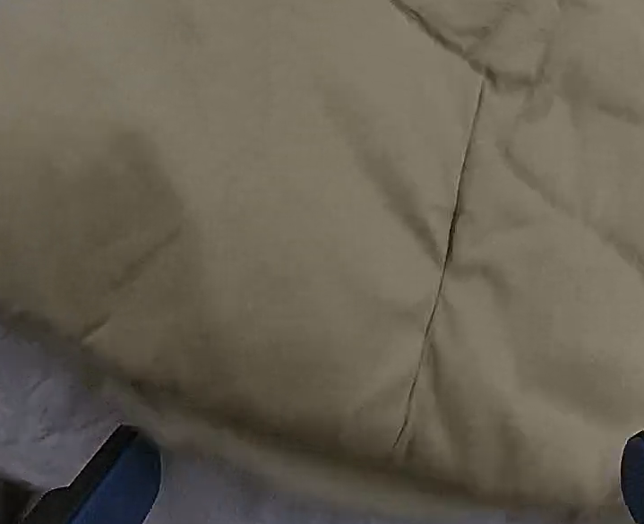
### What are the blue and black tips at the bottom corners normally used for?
They look like the gripper's fingers, which are used for grasping and holding things.

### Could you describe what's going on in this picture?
A wrinkled khaki piece of fabric with a stitched seam fills most of the view. Below its edge is a pale greyish-lavender surface, and the blue and black tips of a gripper show at the bottom left and bottom right. The lighting is fairly dim.

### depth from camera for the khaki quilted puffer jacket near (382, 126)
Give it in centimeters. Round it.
11

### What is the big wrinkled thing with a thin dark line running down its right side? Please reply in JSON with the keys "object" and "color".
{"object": "piece of fabric with a seam, possibly a garment", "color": "khaki"}

